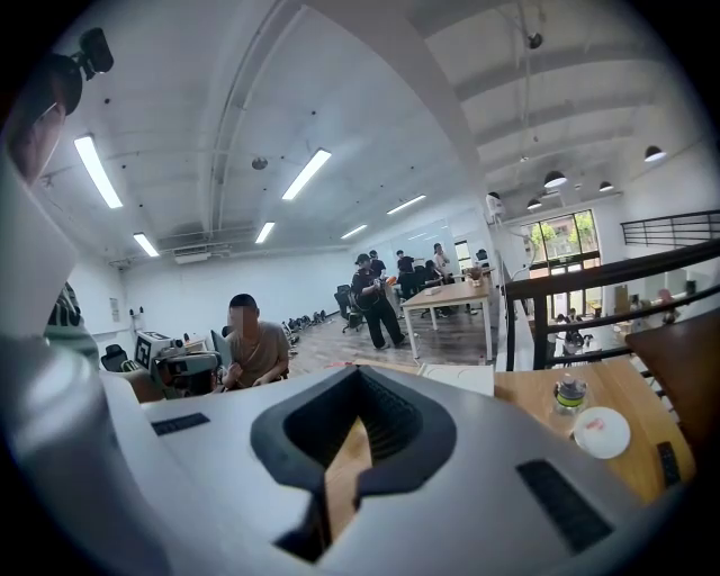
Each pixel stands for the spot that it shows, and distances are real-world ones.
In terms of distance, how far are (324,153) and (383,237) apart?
13.925 ft

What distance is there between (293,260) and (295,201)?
2189mm

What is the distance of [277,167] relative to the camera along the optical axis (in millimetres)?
2611

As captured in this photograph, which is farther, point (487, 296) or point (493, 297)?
point (493, 297)

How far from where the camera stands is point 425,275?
11.436ft

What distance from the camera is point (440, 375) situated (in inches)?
18.85

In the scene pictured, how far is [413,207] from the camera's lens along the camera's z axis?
16.813ft

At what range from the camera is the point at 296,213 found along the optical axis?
15.368 feet

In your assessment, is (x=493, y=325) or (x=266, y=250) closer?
(x=493, y=325)

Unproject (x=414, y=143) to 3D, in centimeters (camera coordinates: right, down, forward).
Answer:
(110.1, -298.3, 288.1)

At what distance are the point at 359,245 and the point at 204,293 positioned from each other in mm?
5342

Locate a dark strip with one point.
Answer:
(668,464)

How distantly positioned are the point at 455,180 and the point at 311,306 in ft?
20.472

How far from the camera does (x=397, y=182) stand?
454.4 centimetres

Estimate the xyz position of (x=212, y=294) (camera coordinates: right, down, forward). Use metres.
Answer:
(-4.222, 0.270, 3.837)

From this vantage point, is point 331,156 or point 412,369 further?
point 331,156

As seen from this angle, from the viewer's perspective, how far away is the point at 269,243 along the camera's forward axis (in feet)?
16.378

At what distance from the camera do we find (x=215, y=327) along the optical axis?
3.769 metres
